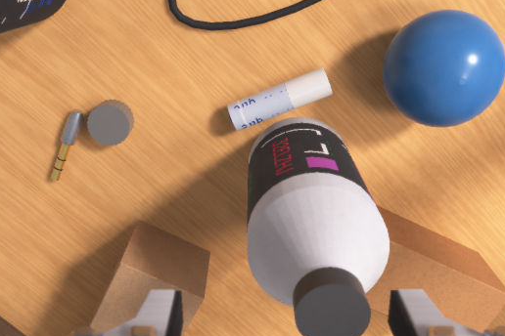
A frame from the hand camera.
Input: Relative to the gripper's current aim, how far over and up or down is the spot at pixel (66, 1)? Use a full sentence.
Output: Pointing the fingers straight at the spot at pixel (66, 1) calls for a shift of 12.5 cm to the left and 7.3 cm up.
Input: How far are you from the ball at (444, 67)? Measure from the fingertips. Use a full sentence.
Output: The distance separating the ball at (444, 67) from the fingertips is 18.3 cm.
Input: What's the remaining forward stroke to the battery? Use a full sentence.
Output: In the pointing direction, the distance still to close between the jaws and the battery is 20.0 cm.
